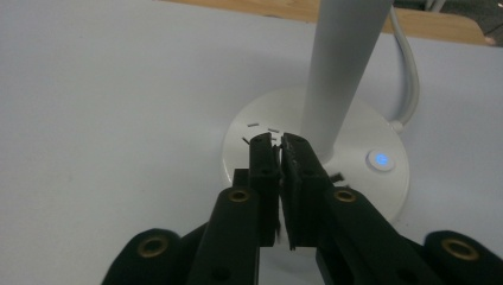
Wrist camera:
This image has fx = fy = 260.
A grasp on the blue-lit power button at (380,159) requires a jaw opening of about 1.7 cm.
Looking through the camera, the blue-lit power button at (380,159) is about 15.6 cm away.
